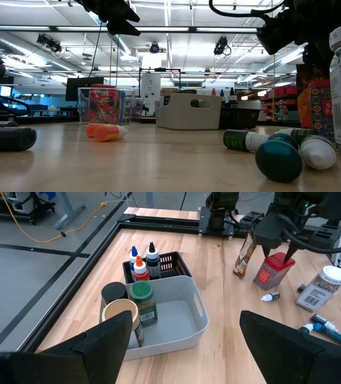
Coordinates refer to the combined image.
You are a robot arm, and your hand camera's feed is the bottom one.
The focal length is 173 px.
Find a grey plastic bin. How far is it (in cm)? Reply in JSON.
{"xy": [175, 316], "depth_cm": 40.3}
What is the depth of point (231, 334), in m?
0.373
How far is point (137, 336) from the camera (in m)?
0.312
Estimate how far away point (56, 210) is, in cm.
261.7
